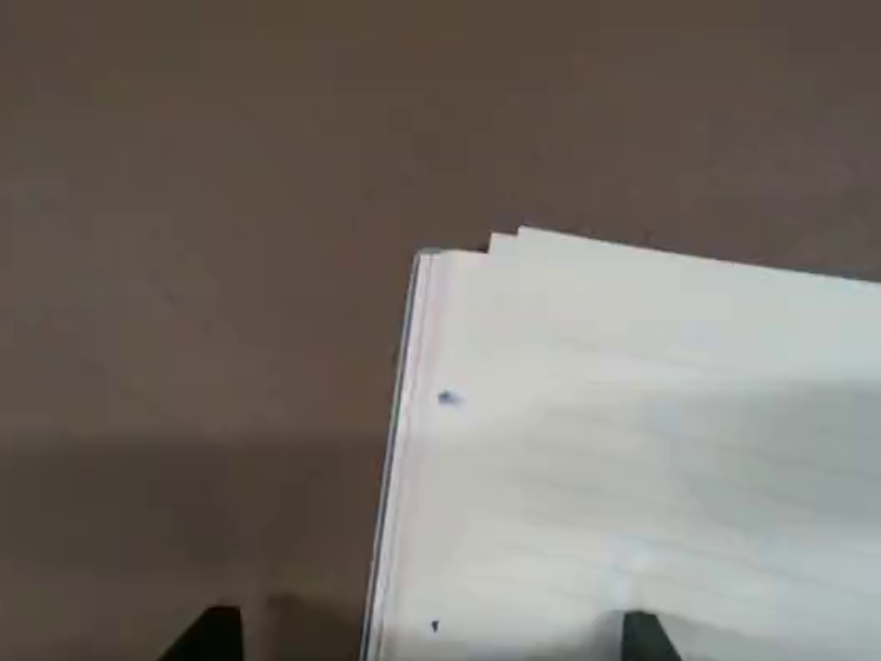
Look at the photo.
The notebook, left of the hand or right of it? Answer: It's right for the notebook.
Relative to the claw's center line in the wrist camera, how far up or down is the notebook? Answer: Moving 42 mm up aligns it.
